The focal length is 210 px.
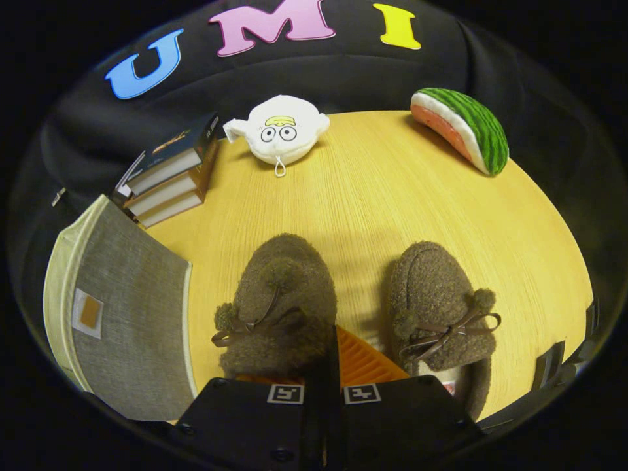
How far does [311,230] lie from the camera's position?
28.6 cm

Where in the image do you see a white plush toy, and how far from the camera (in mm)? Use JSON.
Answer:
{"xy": [280, 131], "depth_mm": 325}

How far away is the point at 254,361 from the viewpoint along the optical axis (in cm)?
8.8

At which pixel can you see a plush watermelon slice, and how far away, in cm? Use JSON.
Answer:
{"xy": [462, 127], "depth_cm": 26.3}

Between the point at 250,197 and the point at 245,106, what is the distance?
1.475 ft

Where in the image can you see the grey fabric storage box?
[122, 314]

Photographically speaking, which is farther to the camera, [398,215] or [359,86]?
[359,86]

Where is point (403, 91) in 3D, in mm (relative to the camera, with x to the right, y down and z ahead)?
(310, -600, 551)

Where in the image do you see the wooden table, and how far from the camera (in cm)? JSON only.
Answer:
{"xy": [371, 196], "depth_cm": 30.4}

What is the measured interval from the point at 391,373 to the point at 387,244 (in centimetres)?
19.5

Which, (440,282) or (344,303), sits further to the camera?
(344,303)

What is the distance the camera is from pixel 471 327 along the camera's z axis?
4.09 inches

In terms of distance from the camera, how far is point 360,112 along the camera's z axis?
528 mm

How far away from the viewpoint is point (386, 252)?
0.244 metres

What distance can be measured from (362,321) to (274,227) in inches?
7.32

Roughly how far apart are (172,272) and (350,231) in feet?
0.789

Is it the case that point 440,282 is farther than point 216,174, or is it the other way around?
point 216,174

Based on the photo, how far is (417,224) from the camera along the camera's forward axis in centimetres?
25.9

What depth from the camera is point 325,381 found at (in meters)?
0.071

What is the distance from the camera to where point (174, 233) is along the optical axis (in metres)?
0.332

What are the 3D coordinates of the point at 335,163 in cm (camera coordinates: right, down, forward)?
(3.8, -15.0, 37.0)
